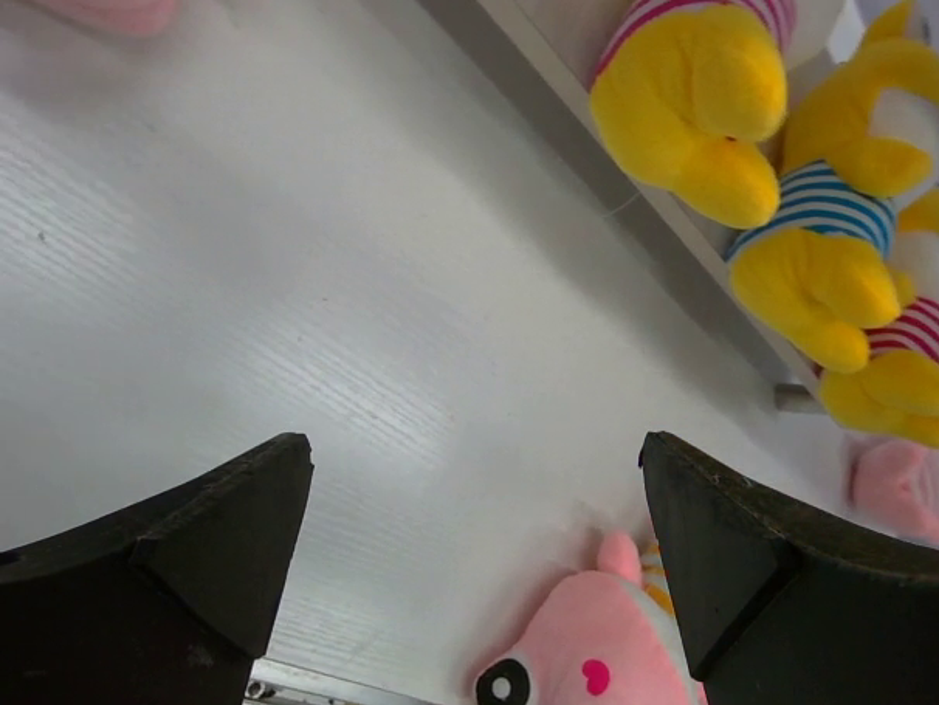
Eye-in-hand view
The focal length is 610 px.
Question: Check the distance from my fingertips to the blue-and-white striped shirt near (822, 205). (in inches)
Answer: That's about 10 inches.

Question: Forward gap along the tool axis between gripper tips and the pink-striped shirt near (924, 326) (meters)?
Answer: The pink-striped shirt near (924, 326) is 0.19 meters ahead.

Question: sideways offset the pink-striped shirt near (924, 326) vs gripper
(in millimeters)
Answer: Should be 280 millimeters right.

